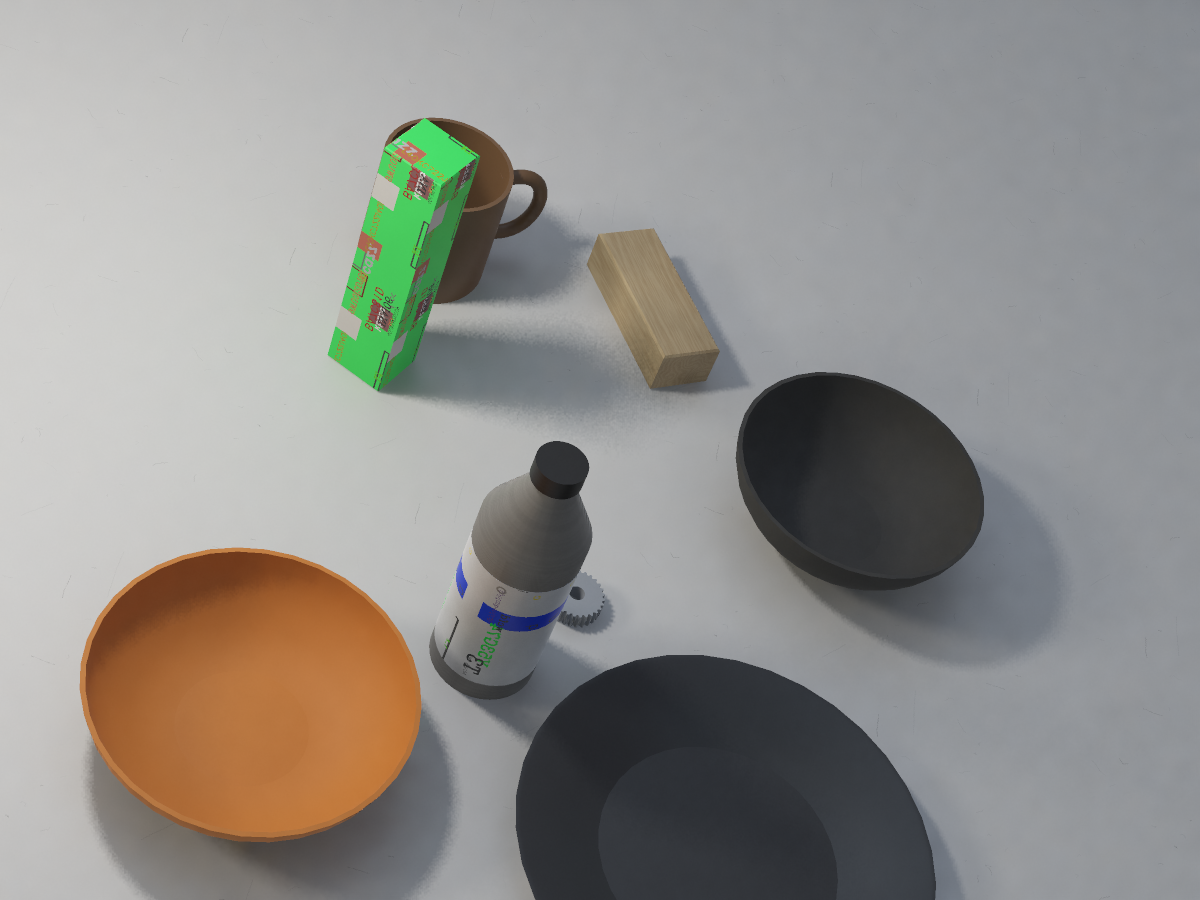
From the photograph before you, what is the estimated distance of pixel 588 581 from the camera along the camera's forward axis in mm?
1346

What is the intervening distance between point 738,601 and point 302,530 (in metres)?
0.281

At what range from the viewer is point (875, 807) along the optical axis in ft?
4.243

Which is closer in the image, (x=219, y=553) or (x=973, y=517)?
(x=219, y=553)

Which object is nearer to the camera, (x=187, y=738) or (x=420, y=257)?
(x=187, y=738)

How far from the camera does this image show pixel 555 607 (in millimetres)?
1227

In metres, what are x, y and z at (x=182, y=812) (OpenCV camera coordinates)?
(-0.224, 0.194, 1.161)

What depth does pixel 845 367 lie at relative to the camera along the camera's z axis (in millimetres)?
1549

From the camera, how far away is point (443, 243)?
1.340 meters

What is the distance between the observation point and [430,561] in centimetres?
133.6

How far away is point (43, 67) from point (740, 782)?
70.1cm

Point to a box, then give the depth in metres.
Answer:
(402, 252), 1.323 metres

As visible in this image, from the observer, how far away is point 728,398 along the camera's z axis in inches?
58.92

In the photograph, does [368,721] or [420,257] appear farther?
[420,257]

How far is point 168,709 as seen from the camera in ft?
3.985

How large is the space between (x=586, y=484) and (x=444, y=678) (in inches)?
7.50

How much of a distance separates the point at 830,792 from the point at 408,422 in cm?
36.0

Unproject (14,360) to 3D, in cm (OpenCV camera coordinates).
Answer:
(-36.4, -5.6, 134.6)
